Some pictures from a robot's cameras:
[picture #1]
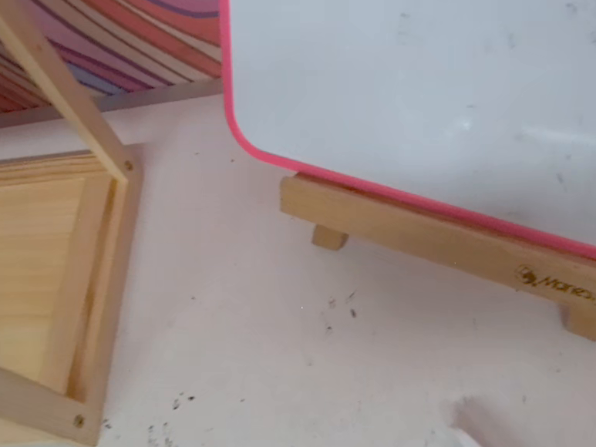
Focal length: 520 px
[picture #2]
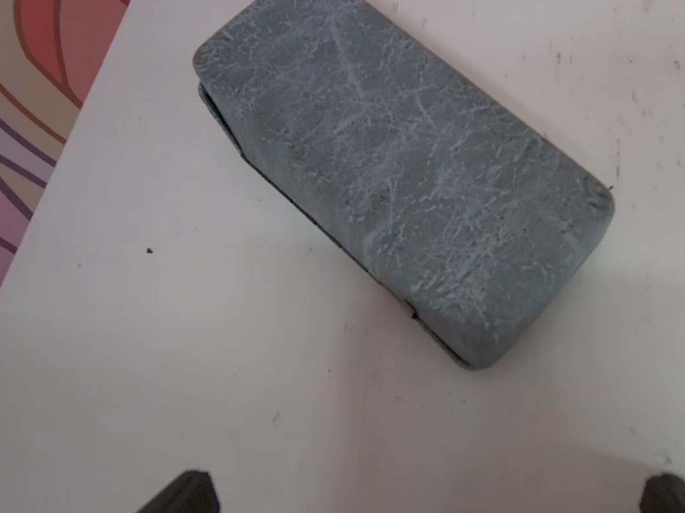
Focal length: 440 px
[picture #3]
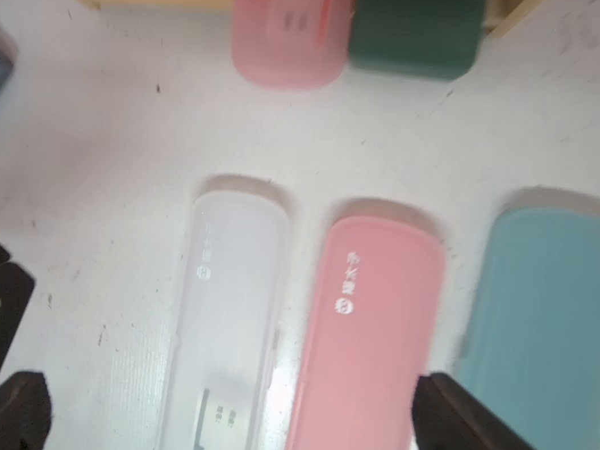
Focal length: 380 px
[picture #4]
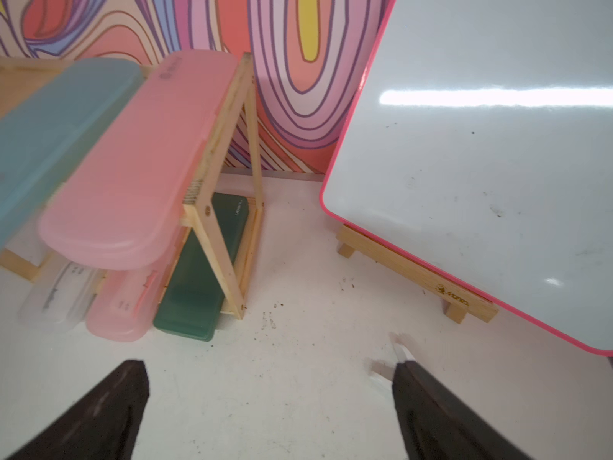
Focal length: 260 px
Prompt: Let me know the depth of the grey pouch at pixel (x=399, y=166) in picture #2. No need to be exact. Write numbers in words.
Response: Fourteen centimetres

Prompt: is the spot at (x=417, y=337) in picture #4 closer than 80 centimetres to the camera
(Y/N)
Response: Y

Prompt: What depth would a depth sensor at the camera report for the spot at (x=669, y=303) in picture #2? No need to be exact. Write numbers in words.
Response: Twelve centimetres

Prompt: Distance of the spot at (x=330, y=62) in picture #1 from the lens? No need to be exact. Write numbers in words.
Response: Twenty-seven centimetres

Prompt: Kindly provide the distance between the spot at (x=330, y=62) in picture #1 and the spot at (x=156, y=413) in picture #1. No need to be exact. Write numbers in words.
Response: Twenty-one centimetres

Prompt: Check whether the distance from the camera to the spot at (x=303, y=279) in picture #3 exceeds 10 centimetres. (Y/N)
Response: Y

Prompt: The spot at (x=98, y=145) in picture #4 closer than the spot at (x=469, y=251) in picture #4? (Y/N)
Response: Y

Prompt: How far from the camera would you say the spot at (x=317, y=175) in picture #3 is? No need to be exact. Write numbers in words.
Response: Twenty-eight centimetres

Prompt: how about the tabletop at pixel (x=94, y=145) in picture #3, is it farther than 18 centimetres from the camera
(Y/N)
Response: Y

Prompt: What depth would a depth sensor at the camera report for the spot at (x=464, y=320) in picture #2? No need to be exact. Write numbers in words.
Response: Twelve centimetres

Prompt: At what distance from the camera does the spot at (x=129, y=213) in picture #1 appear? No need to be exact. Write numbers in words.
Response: Thirty-seven centimetres

